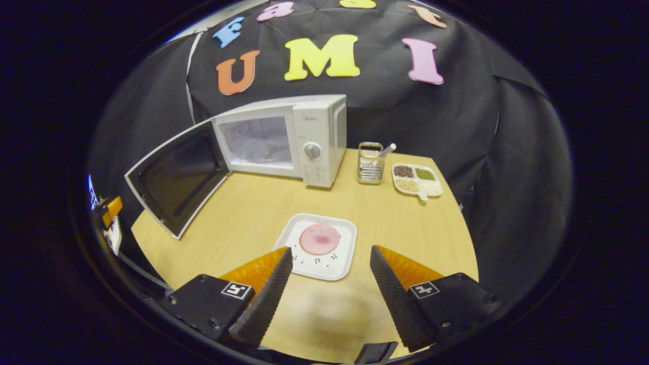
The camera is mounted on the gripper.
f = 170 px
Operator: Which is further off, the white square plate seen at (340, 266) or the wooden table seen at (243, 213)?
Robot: wooden table
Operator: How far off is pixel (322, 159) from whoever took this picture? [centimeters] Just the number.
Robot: 38.7
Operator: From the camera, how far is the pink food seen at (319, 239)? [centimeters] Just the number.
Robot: 31.3
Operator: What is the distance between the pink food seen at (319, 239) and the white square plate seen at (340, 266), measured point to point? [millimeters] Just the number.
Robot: 79
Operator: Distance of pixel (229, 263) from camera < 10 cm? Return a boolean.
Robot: false
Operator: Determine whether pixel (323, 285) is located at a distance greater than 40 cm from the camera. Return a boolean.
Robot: false
